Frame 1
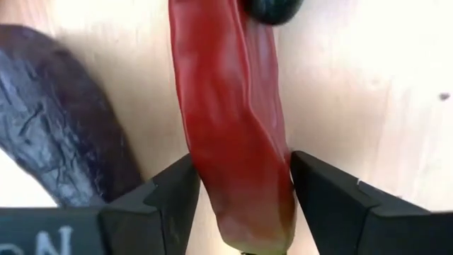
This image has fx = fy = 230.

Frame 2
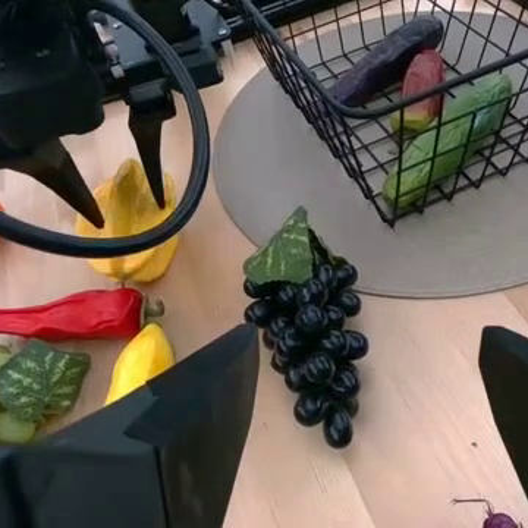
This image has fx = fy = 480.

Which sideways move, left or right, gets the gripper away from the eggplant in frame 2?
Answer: left
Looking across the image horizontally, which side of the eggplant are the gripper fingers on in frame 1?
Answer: right
